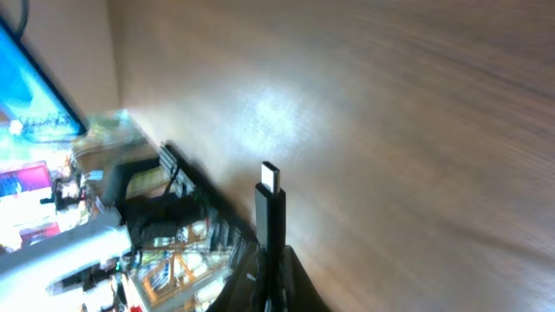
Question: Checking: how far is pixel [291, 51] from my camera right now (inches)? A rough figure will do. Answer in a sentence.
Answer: Pixel [291, 51] sits about 13 inches away.

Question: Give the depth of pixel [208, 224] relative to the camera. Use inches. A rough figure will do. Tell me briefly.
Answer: 21 inches, roughly.

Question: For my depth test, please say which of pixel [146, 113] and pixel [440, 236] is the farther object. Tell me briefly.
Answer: Pixel [146, 113], I'd say.

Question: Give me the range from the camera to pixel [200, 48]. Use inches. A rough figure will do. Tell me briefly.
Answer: 18 inches.

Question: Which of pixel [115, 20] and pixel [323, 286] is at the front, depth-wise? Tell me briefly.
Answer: pixel [323, 286]

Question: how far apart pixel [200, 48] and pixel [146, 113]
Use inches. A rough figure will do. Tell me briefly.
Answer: Best guess: 14 inches.

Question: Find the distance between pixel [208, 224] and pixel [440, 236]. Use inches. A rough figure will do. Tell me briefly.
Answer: Somewhere around 15 inches.

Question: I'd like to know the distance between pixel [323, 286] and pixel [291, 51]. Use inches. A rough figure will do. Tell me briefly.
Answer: Straight line: 12 inches.

